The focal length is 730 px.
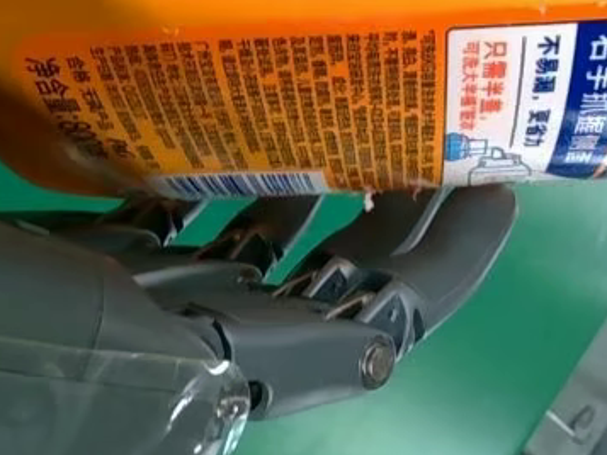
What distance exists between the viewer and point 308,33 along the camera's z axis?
9.7 cm

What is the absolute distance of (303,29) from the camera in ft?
0.318

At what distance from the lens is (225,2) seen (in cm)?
9.6

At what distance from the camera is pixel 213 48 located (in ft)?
0.330

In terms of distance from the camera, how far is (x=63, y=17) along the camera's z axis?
10.2 cm

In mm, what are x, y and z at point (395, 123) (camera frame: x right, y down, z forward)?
(14, -16, 108)

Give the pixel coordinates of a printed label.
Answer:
(567,101)

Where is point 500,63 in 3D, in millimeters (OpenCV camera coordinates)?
(27, -22, 97)

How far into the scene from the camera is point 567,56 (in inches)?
3.76

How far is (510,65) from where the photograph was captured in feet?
0.319

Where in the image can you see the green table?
(463, 433)

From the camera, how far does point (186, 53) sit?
102 millimetres
